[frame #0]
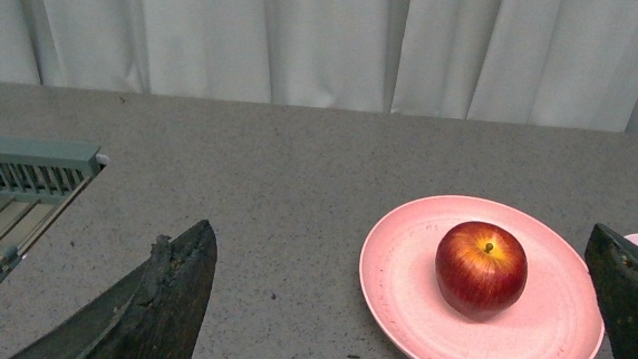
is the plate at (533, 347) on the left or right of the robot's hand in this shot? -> Right
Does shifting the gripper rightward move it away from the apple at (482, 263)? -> No
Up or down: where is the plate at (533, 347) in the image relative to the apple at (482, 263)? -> Down
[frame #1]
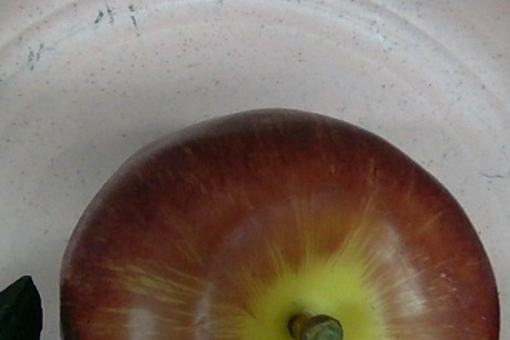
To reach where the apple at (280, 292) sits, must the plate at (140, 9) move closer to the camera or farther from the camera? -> Closer
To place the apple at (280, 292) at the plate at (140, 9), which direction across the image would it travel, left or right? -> Left
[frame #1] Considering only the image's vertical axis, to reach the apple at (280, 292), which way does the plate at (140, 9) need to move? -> Down
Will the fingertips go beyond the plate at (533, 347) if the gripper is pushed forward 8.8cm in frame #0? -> No
